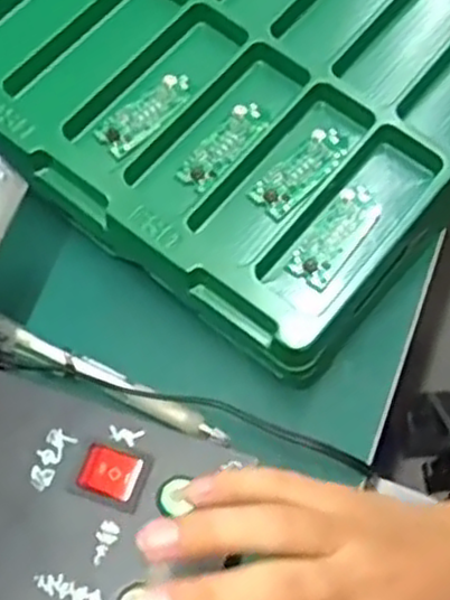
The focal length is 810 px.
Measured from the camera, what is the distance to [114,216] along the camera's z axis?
0.40 m

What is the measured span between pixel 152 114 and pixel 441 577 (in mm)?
271

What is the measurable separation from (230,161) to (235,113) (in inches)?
1.20

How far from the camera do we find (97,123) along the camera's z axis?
427 millimetres

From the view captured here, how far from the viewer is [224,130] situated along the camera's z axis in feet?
1.40

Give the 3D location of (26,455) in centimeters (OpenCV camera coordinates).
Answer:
(-8.4, 6.6, 34.6)

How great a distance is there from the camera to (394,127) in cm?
41.0

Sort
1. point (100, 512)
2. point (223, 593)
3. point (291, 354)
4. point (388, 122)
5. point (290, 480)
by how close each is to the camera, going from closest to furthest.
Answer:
point (223, 593) → point (290, 480) → point (100, 512) → point (291, 354) → point (388, 122)

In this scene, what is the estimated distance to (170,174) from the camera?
41.4 centimetres

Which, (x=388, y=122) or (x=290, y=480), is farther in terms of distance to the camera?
(x=388, y=122)

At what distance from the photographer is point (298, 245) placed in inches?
15.66

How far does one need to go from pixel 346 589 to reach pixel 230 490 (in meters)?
0.05

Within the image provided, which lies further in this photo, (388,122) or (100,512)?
(388,122)

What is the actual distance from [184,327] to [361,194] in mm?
117

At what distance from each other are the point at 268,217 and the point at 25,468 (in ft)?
0.54

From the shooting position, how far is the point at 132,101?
17.09 inches

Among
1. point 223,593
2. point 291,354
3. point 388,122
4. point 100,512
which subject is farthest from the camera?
point 388,122

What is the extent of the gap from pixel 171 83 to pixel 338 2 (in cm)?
12.7

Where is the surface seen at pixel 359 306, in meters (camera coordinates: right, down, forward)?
(0.066, 0.003, 0.390)

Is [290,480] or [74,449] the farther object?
[74,449]

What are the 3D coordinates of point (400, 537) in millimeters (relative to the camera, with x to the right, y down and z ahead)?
(64, 86, 288)

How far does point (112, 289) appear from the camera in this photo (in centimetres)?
44.1

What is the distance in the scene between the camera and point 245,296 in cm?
38.0
